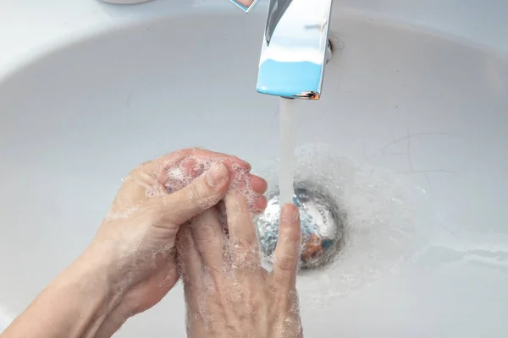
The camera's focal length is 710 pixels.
Measured across, the drain hole comes to 2.6 in.
